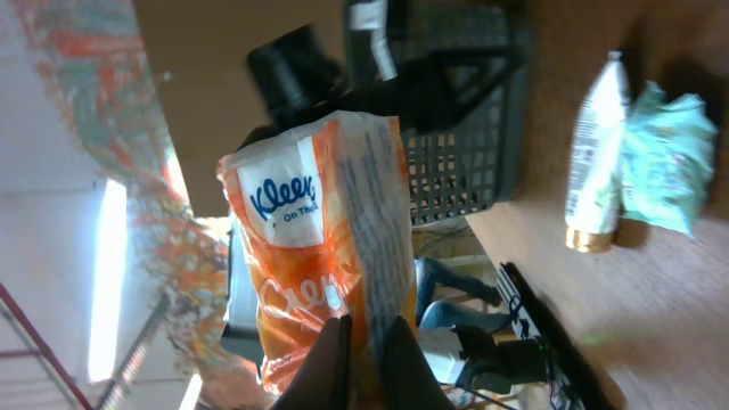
### How far away does the spot at 54,49 sit from the point where this was shot in centimetres? Roughly is fine. Answer in JSON.
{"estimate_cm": 205}

### Along the viewing direction, how far away is the spot at 396,289 in centimetres? Roughly is fine. Answer in JSON.
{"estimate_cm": 9}

### Is it the case that the spot at 279,306 lies farther from the camera than the spot at 555,387? Answer in JSON.
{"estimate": false}

